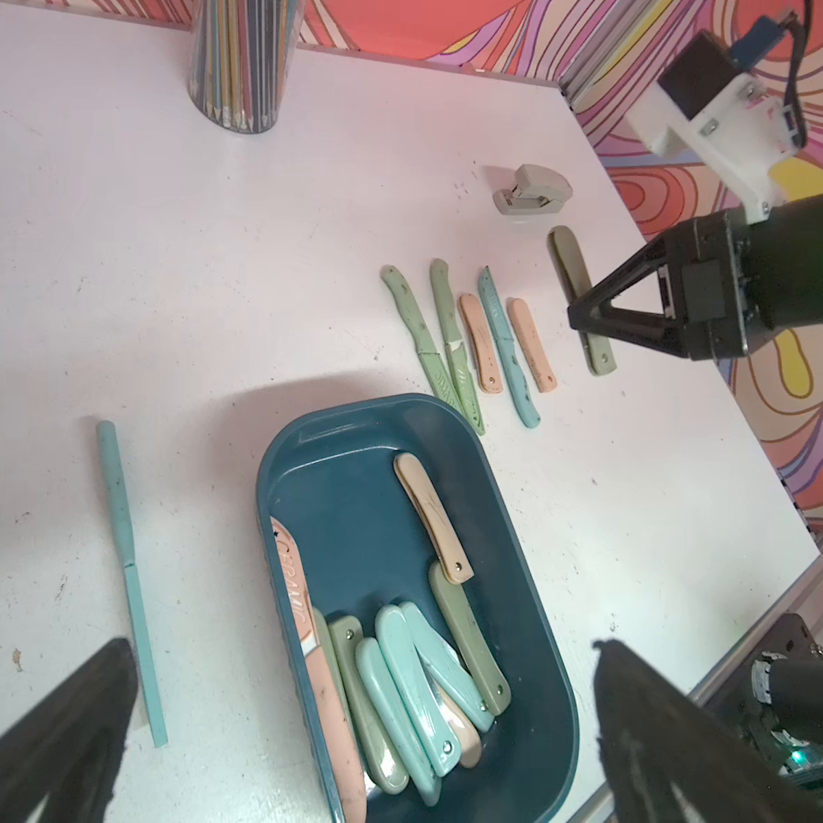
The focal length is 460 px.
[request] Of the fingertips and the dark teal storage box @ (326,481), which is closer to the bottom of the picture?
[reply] The fingertips
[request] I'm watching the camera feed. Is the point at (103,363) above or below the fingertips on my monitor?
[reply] Above
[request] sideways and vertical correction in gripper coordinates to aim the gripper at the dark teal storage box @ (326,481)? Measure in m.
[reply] 0.023 meters to the left; 0.108 meters down
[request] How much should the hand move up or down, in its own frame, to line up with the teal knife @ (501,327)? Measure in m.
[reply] 0.055 meters down
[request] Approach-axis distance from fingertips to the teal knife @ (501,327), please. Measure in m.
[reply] Around 0.381 meters
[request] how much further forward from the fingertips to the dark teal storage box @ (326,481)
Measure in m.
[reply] Around 0.211 meters
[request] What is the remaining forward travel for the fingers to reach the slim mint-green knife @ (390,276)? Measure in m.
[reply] Around 0.371 meters
